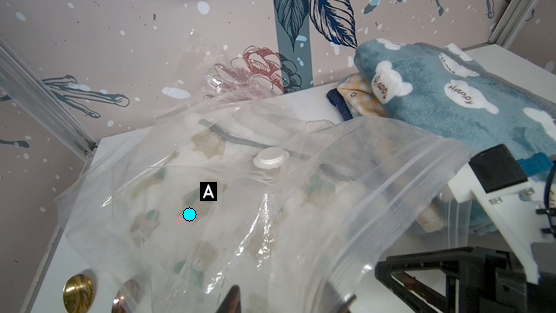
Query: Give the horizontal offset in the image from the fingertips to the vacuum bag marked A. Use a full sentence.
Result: Centering the tool tip on the vacuum bag marked A calls for a sideways translation of 14.5 cm left.
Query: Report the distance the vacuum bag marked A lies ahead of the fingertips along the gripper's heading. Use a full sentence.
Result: Projected onto the approach axis, the distance from the fingertips to the vacuum bag marked A comes to 21.8 cm.
